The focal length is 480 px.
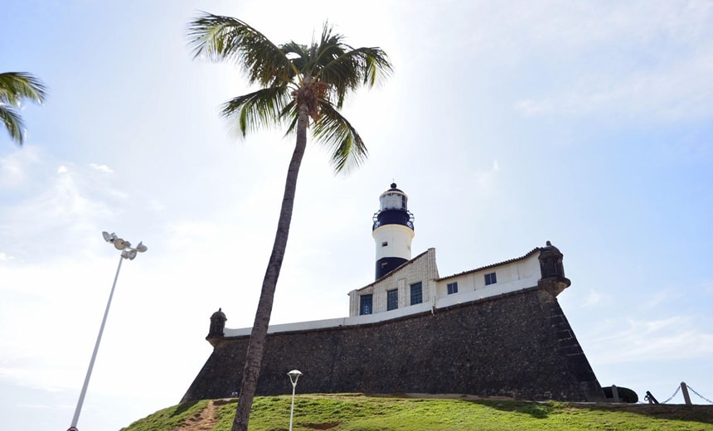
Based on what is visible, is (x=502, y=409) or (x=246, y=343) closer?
(x=502, y=409)

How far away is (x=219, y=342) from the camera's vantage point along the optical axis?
33656 mm

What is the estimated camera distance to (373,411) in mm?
19828

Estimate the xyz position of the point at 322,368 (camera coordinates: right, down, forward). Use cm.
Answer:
(-204, 929, 2936)

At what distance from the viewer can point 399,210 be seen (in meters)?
39.1

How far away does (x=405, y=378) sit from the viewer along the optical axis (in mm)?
26312

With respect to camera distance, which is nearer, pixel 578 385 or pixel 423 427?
pixel 423 427

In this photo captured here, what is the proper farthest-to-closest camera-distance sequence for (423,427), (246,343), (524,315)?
(246,343), (524,315), (423,427)

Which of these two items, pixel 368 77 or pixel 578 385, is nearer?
pixel 368 77

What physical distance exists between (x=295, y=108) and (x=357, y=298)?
20.2 meters

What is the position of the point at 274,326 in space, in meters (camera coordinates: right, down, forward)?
(-5.54, 7.56, 32.78)

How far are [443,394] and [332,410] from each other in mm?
6318

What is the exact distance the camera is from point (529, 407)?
18.1 meters

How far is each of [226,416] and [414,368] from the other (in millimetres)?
10037

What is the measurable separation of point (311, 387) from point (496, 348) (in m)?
11.2

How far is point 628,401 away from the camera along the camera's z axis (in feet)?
65.9

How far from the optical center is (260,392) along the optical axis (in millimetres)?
29531

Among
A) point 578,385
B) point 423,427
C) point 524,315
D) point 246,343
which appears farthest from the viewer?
point 246,343

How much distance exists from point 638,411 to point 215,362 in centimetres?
2547

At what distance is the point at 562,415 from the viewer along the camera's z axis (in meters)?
16.7

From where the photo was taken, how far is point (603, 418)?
15562 mm

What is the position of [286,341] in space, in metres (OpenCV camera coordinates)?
(-4.60, 8.25, 31.77)

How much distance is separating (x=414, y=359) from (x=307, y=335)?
790 centimetres
